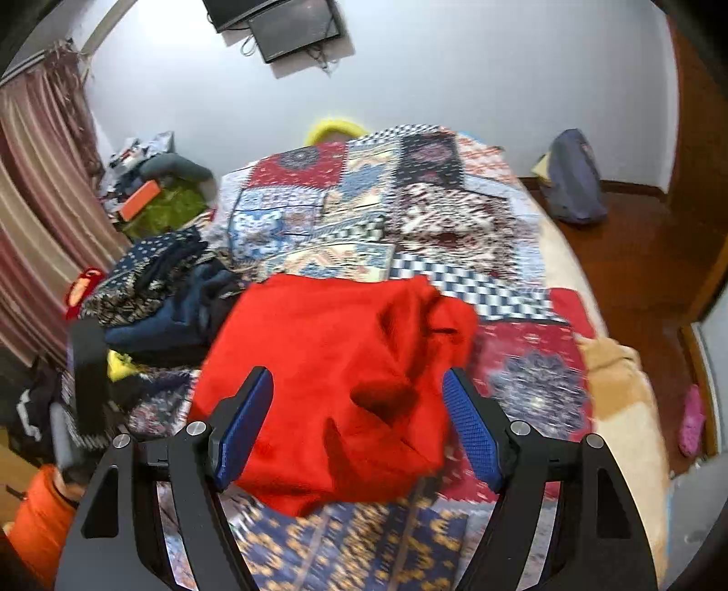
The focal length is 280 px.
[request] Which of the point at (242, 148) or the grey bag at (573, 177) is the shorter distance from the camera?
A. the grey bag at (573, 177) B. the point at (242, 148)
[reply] A
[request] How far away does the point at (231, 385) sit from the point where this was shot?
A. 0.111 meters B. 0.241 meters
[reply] B
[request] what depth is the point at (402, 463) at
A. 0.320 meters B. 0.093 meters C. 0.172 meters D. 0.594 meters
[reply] C
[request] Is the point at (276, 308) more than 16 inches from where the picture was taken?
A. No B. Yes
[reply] A
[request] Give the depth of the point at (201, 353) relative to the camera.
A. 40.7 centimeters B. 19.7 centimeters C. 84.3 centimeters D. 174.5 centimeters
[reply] A
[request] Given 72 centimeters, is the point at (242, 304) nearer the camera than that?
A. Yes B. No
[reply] A
